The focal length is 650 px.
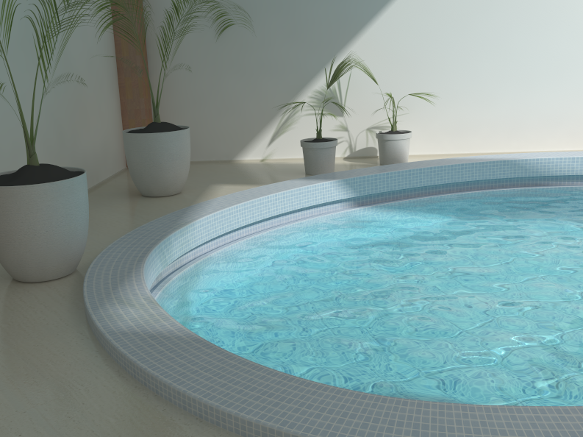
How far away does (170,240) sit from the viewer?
4.71 m

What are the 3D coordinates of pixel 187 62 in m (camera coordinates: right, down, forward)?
(-1.29, -1.92, 7.95)

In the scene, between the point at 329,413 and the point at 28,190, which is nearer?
the point at 329,413

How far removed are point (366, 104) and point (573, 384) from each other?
5.28m

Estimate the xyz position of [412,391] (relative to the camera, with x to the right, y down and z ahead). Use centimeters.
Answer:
(57, 82, 314)

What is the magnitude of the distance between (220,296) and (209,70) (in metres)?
4.29

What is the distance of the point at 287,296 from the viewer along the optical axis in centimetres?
438

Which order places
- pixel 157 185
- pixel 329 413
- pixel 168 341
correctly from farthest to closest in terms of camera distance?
pixel 157 185 > pixel 168 341 > pixel 329 413

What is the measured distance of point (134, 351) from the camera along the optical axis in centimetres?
286

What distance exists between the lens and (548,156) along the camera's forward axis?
7.27 meters

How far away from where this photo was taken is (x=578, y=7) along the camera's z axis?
7.54m

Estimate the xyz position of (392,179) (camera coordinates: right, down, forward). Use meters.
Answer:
(1.04, -0.41, 6.79)

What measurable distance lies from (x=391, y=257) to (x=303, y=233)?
1018mm

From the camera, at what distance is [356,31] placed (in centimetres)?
774

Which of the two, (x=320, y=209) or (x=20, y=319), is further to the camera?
(x=320, y=209)

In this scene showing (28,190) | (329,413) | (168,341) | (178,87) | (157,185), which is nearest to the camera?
(329,413)

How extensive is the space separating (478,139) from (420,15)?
164 centimetres

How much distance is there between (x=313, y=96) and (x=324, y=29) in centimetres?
81

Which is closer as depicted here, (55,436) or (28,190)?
(55,436)

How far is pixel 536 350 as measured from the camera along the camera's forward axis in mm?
3510

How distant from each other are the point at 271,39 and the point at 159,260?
4.19m

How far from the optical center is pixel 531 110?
7854 millimetres

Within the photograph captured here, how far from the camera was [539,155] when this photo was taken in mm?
7341
